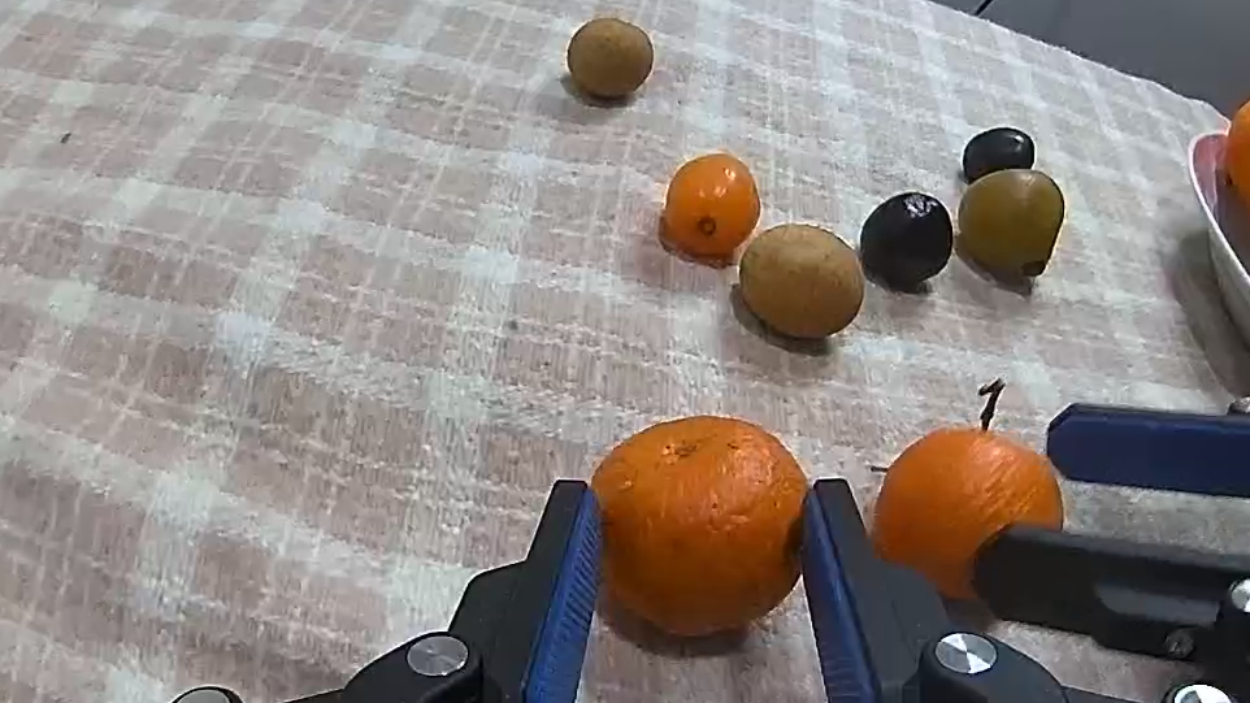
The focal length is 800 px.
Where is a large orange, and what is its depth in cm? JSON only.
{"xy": [699, 500], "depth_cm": 12.1}
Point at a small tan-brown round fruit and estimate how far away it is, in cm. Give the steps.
Position in the image: (799, 277)
Opposite edges: (739, 281), (863, 281)
Size in pixels = 863 - 739 = 124 px
Real size ≈ 2.9 cm
Distance = focal length · real size / size in pixels = 800 · 2.9 / 124 = 18.7 cm
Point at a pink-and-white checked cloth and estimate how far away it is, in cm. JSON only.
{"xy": [215, 319], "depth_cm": 14.7}
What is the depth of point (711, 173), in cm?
19.6
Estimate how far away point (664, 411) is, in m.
0.166
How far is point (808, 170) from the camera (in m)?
0.240
